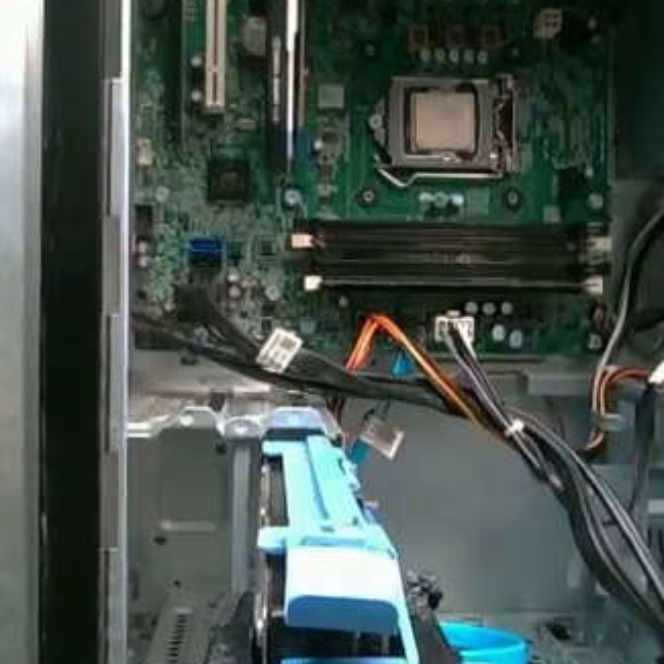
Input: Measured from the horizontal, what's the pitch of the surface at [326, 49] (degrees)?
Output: about 2°
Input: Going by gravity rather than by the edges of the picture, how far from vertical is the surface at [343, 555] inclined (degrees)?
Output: about 9°
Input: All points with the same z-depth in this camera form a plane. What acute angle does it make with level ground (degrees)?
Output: about 5°
